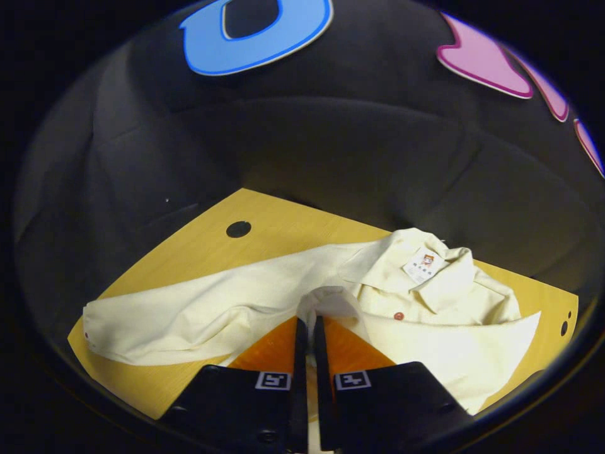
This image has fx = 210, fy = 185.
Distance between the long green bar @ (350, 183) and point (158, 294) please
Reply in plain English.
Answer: I don't see any long green bar in this image.
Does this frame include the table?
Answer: Yes
